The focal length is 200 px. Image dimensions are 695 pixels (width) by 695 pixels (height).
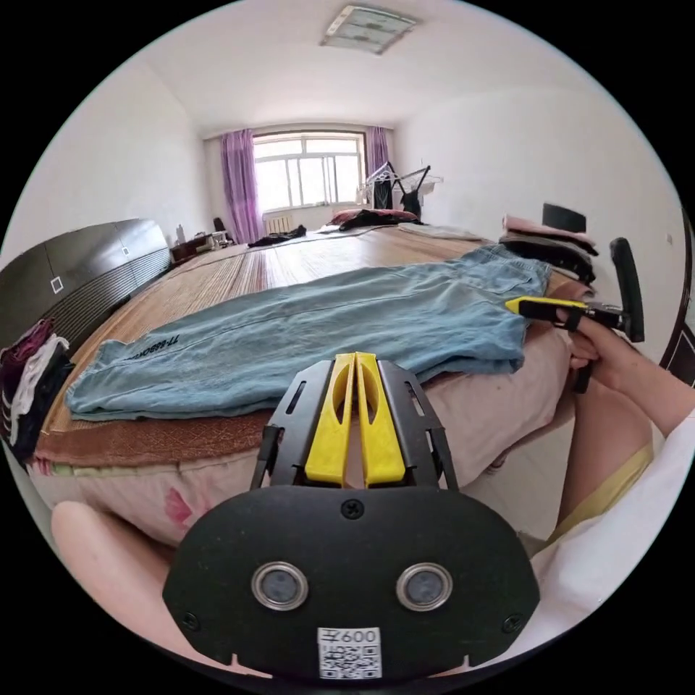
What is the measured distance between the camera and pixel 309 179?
412.1 cm

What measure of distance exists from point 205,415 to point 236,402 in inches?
2.41

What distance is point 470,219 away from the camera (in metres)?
3.121

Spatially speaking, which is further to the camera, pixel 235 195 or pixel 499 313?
pixel 235 195

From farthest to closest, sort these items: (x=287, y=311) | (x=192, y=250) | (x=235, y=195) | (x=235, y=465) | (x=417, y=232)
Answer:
(x=235, y=195), (x=192, y=250), (x=417, y=232), (x=287, y=311), (x=235, y=465)

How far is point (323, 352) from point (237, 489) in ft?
0.880

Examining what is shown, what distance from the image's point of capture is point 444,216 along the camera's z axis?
11.827ft

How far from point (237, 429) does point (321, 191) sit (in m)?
6.081

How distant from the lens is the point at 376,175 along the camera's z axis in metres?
3.519

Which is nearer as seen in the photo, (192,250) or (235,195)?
(192,250)

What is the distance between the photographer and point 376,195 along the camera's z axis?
3.727 m

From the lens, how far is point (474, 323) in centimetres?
43.2

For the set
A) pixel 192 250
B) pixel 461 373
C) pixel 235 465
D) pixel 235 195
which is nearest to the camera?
pixel 235 465

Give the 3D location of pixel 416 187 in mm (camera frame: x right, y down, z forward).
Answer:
(1310, -3420, 3256)

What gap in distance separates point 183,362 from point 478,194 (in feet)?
15.509

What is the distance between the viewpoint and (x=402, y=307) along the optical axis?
1.722 ft

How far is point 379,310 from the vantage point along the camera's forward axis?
51.2cm

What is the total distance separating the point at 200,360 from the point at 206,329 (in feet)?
0.430

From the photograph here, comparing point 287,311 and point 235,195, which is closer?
point 287,311

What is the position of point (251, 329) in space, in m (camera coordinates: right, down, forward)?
(-0.238, -0.063, 0.455)

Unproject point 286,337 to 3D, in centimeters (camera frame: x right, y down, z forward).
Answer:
(-14.0, -3.8, 42.7)

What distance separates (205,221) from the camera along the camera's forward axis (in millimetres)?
3271

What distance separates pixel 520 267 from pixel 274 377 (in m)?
0.918
